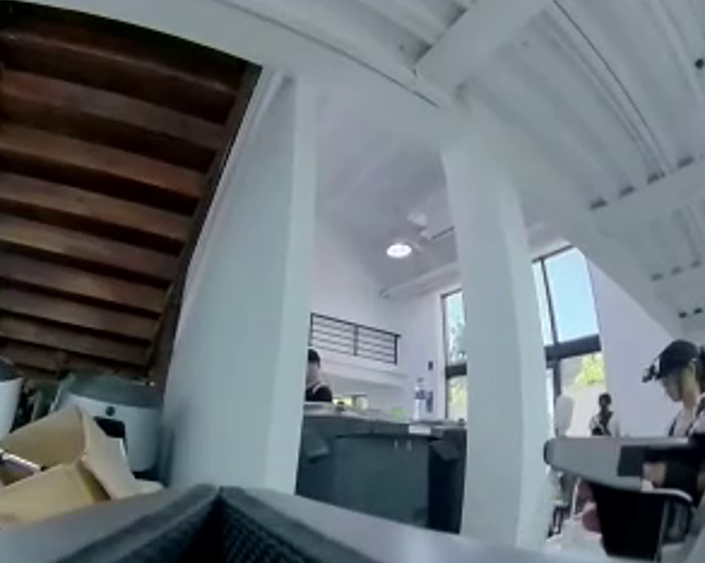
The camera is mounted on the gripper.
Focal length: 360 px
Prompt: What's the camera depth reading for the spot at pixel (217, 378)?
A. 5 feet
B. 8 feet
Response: A

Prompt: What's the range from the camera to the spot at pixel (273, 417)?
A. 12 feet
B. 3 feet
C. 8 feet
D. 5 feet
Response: B

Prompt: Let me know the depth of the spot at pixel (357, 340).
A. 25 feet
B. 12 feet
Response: A

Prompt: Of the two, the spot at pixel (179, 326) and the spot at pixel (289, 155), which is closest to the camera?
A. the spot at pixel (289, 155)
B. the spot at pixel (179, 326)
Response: A

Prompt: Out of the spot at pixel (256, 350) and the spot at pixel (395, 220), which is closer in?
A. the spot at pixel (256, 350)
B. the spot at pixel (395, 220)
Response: A

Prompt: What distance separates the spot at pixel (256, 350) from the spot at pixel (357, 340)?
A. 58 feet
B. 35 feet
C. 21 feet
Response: C

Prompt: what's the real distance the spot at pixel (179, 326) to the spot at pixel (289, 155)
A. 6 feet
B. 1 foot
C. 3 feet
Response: A

